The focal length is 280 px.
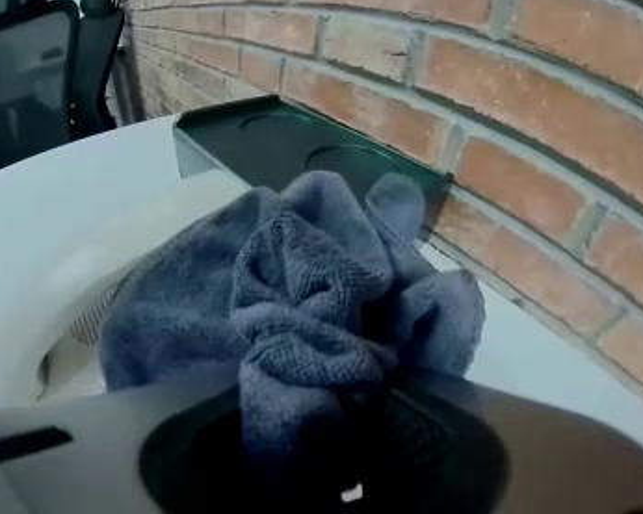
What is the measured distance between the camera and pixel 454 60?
0.169 m

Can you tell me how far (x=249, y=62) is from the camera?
14.07 inches

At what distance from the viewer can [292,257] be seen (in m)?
0.093

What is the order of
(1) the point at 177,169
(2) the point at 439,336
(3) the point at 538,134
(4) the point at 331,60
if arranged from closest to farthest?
(2) the point at 439,336, (3) the point at 538,134, (4) the point at 331,60, (1) the point at 177,169

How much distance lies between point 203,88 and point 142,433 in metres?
0.650

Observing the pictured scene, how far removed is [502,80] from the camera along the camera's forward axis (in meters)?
0.152

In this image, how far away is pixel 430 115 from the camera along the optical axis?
209 mm

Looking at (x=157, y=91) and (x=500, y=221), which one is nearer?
(x=500, y=221)

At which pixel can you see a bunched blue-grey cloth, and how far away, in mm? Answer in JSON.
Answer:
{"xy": [287, 281], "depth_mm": 94}

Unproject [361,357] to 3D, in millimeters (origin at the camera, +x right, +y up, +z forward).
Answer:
(11, -29, 80)

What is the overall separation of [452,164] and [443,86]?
66 millimetres

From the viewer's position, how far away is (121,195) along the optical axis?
0.281 metres

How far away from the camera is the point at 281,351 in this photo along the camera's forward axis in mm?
80

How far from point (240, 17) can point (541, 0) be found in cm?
40.0

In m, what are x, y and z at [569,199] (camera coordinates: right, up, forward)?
(0.177, 0.036, 0.157)

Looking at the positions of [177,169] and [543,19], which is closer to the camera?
[543,19]

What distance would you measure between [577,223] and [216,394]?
0.239 metres

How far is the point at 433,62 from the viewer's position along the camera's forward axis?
181 mm
